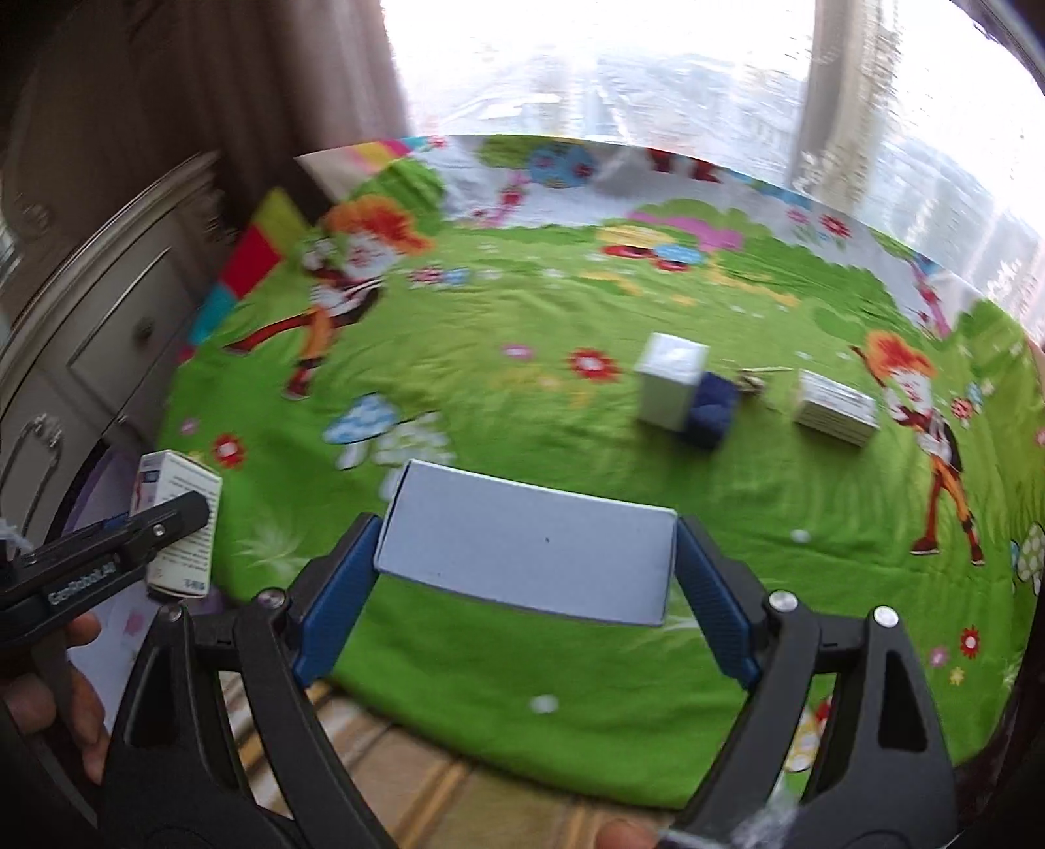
Query: What is the length of the white block at x=669, y=369 at its widest or tallest, whichever is longer? Tell me briefly.
Result: 5.8cm.
